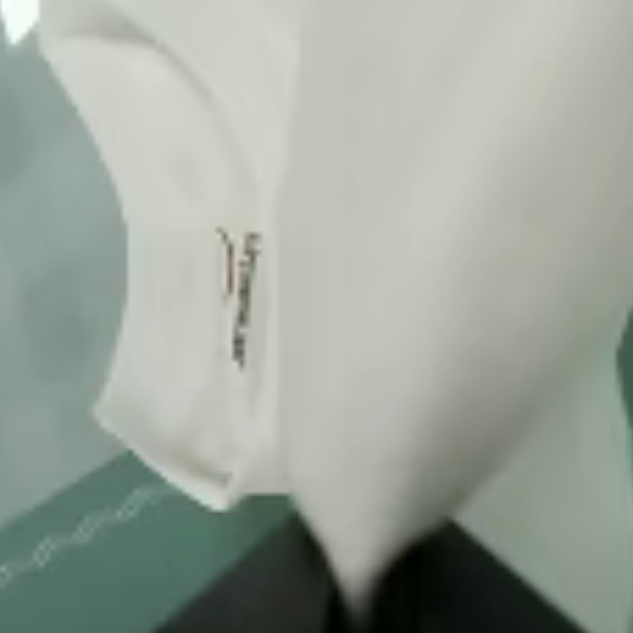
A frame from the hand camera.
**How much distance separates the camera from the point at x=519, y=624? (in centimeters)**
About 14.3 cm from the camera.

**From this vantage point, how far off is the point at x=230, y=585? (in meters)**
Around 0.155 m.

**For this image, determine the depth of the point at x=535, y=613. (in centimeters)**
I'd say 14.6 cm.

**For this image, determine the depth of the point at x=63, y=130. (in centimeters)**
It's 47.9 cm away.

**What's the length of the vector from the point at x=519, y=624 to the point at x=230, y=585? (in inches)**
About 1.4 in apart.

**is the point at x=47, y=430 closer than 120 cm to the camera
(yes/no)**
Yes.

